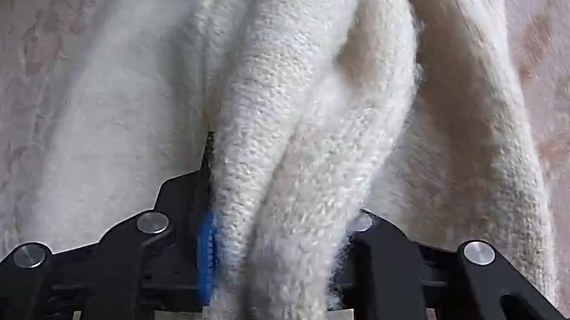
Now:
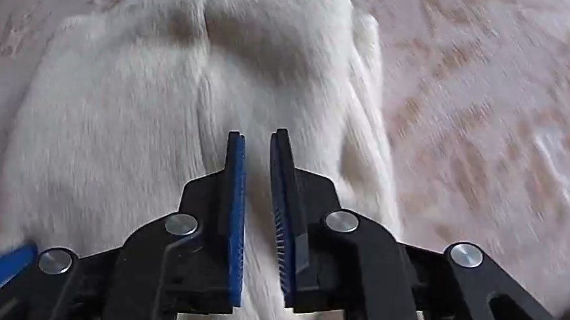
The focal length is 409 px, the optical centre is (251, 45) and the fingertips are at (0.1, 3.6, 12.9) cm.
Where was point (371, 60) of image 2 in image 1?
out of view
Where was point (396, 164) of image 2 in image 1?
[531, 100]
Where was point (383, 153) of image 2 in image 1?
[513, 87]
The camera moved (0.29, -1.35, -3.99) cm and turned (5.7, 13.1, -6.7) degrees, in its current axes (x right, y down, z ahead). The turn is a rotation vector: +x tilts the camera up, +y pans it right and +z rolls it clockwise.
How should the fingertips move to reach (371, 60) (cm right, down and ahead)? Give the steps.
In image 1: out of view, so can't triangulate
Depth by eye ≈ 21.8 cm
Right of the camera ≈ 6.6 cm
Down from the camera ≈ 0.8 cm
Offset = (right, down, depth) − fingertips = (6.6, 0.8, 21.8) − (0.1, 3.6, 12.9) = (6.5, -2.8, 8.9) cm
If I closed now, would that point be between the fingertips? no
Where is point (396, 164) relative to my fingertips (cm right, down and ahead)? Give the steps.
In image 1: (531, 100)
Lens distortion: too large to triangulate
Depth by eye ≈ 20.0 cm
Right of the camera ≈ 7.7 cm
Down from the camera ≈ 6.3 cm
Offset = (right, down, depth) − fingertips = (7.7, 6.3, 20.0) − (0.1, 3.6, 12.9) = (7.6, 2.7, 7.1) cm
If I closed now, would that point be between the fingertips? no
